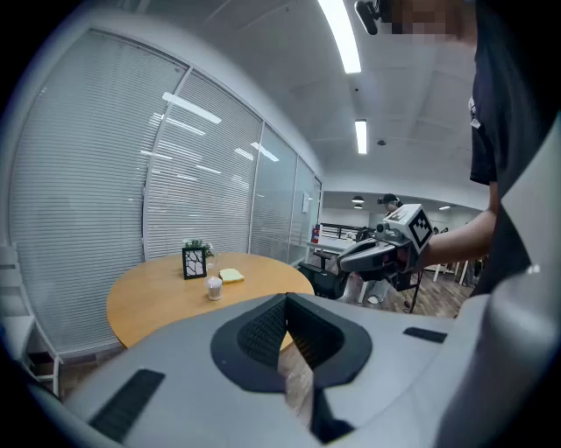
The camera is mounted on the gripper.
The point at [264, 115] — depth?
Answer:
Roughly 159.2 centimeters from the viewpoint.
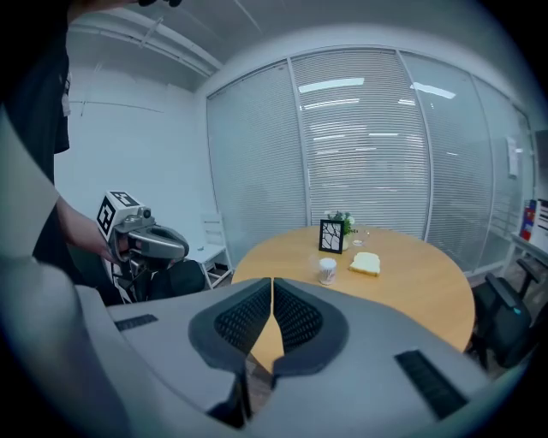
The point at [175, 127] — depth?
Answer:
Roughly 108.9 centimeters from the viewpoint.
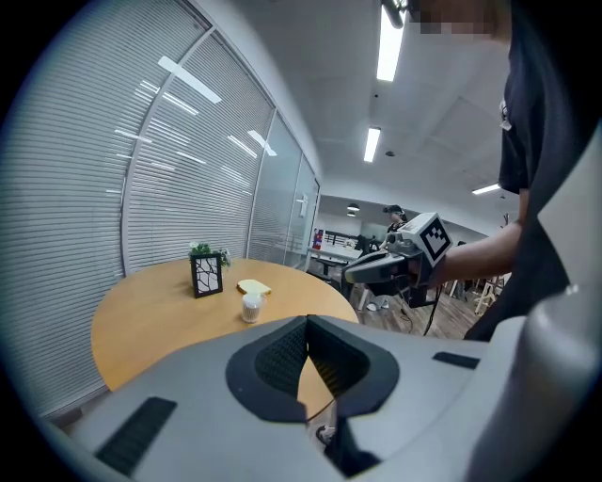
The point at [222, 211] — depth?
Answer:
Roughly 104.8 centimeters from the viewpoint.
